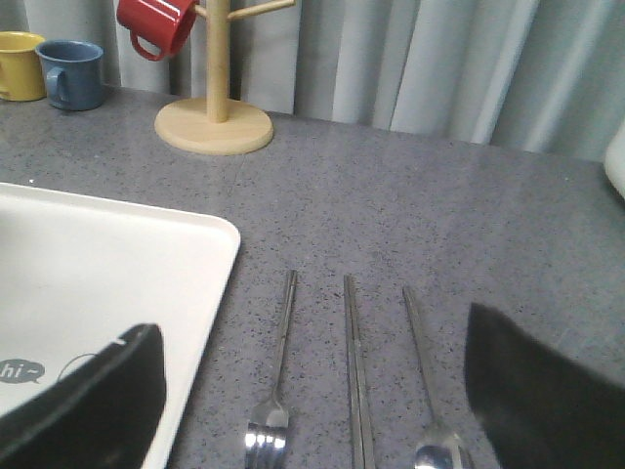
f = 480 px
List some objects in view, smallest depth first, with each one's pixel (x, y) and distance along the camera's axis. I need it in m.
- silver fork: [266, 435]; 0.296 m
- silver spoon: [439, 447]; 0.309 m
- white tray: [77, 272]; 0.387 m
- blue mug: [71, 69]; 0.576 m
- yellow mug: [20, 72]; 0.593 m
- wooden mug rack: [216, 123]; 0.608 m

